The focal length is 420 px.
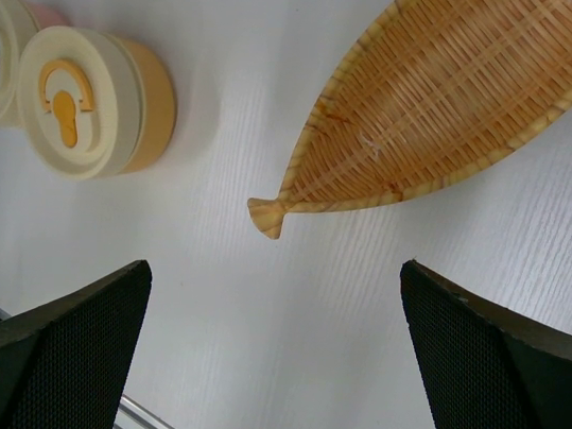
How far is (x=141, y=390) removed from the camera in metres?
0.430

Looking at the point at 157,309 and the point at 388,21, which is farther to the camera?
the point at 157,309

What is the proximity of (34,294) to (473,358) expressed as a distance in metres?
0.518

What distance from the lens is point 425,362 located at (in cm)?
12.5

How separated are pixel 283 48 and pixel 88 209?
25.9 cm

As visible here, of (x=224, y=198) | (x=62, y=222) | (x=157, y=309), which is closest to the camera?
(x=224, y=198)

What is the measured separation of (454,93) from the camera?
0.251 m

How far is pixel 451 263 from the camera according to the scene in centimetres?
27.6

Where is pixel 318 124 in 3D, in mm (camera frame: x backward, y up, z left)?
(-263, 57, -21)

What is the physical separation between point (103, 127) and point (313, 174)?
0.163 metres

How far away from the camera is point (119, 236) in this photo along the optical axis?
40.6cm

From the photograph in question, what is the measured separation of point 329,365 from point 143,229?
0.207 metres

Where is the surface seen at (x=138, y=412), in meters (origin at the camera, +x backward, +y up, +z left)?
(-0.438, -0.209, 0.156)

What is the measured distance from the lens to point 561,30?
22.0cm

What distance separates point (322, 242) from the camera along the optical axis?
0.313 m

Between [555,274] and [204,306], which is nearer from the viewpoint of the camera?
[555,274]

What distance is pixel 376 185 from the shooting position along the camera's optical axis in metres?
0.262

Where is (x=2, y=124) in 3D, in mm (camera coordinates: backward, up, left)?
(-371, 82, 258)

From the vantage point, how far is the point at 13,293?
502mm

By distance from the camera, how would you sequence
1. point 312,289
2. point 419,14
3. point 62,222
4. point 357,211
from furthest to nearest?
point 62,222, point 312,289, point 357,211, point 419,14

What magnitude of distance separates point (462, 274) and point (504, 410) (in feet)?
0.673

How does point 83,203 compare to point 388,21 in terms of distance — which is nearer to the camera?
point 388,21
